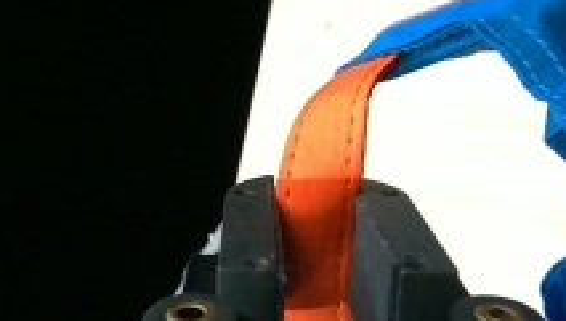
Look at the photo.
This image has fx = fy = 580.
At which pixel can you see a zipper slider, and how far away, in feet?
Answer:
Zipper slider not found.
Find an orange strap. Give the pixel, then the depth in feet.
Answer:
(x=322, y=256), 0.4 feet
please estimate depth for the spot at (x=256, y=33)
Answer:
4.8 feet.
Along the viewing direction, how far away is the spot at (x=147, y=282)?
Answer:
4.5 feet.
